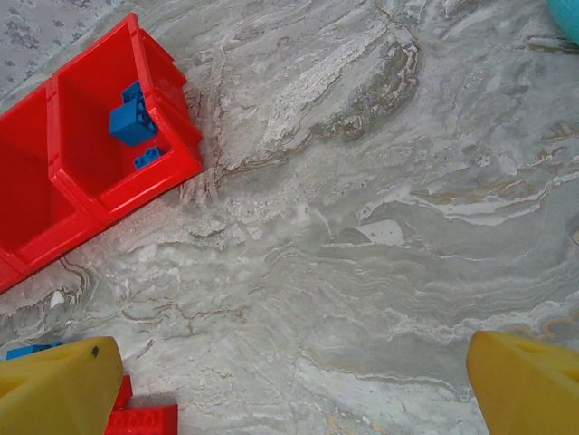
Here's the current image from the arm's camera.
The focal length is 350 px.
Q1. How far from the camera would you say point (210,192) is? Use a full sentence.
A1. The z-distance from the camera to point (210,192) is 347 millimeters.

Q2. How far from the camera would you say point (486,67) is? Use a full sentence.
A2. The z-distance from the camera to point (486,67) is 272 millimeters.

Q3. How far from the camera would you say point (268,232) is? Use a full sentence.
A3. The z-distance from the camera to point (268,232) is 307 millimeters.

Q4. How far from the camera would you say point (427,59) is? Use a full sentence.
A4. The z-distance from the camera to point (427,59) is 295 millimeters.

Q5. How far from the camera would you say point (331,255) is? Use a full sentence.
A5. The z-distance from the camera to point (331,255) is 278 millimeters.

